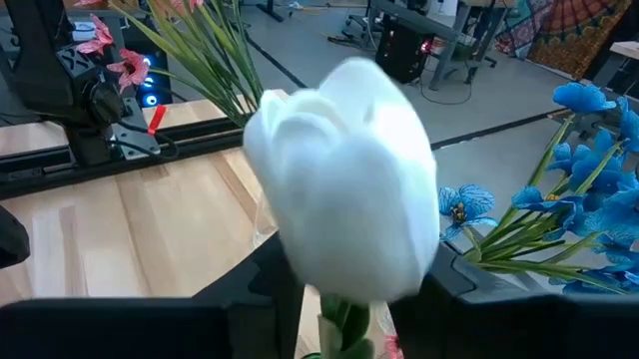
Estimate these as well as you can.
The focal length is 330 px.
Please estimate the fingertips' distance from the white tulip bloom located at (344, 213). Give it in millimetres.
Straight-line range from the fingertips to the white tulip bloom located at (344, 213): 49 millimetres.

